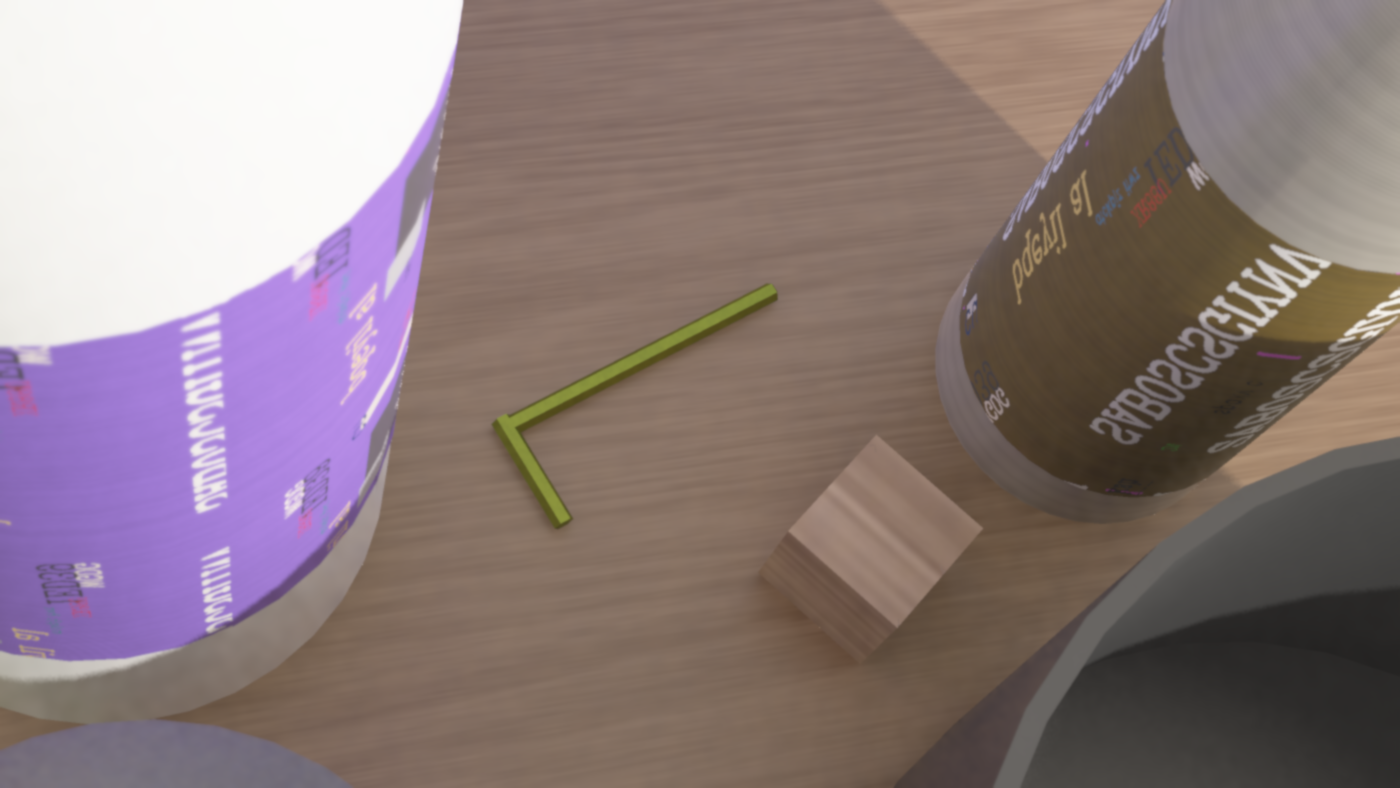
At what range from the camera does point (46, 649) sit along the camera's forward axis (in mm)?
297

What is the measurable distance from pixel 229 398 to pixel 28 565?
0.050m

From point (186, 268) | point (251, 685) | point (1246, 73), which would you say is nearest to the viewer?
point (186, 268)

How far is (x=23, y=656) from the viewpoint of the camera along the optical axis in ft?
0.991

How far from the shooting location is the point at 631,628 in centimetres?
36.1

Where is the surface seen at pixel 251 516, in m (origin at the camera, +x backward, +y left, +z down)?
(-0.268, 0.056, 0.015)

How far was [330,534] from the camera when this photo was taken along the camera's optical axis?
0.306m

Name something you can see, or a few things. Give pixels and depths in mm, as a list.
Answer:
- hex key (603, 381): 373 mm

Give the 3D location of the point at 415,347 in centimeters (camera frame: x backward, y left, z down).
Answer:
(-37.2, 4.9, -0.8)

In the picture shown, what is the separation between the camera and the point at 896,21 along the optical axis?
0.415 metres

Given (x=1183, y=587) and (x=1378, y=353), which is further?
(x=1378, y=353)

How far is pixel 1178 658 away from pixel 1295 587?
0.105ft

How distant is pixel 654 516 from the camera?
1.211 feet

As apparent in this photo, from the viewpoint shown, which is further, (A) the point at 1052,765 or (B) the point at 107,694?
(A) the point at 1052,765

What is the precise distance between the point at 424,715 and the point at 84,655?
0.216ft

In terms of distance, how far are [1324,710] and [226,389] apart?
222mm

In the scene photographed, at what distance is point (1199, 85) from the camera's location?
28.1 centimetres

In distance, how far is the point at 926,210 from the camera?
15.78 inches
